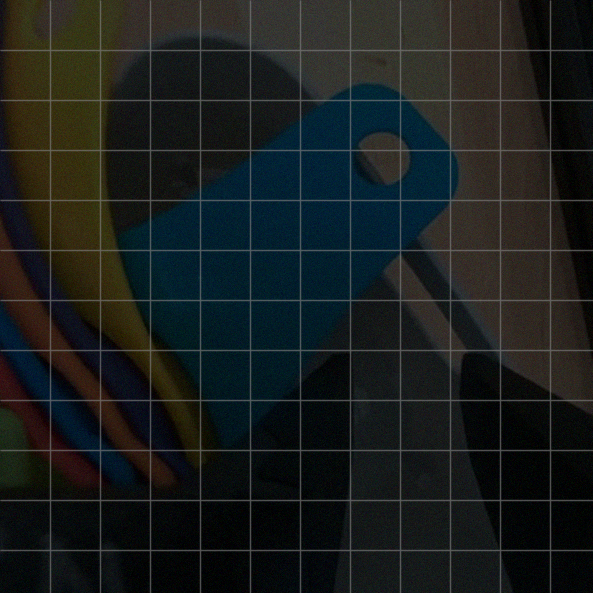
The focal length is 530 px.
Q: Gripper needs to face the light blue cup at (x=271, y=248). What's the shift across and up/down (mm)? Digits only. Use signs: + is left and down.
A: [+25, -31]
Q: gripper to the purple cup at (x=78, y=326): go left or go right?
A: left
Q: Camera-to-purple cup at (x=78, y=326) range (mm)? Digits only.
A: 87
